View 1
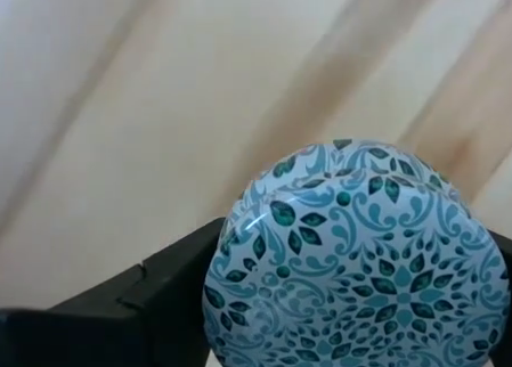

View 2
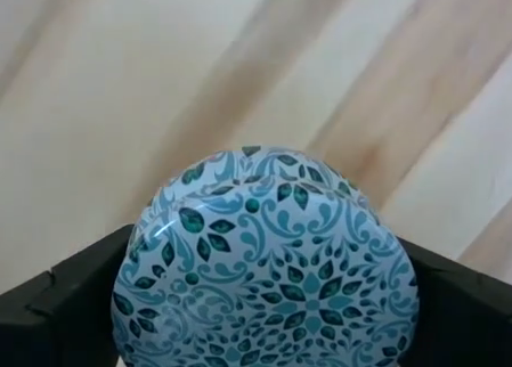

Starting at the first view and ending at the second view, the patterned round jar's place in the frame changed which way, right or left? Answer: left
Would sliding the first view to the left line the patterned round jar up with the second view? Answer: yes
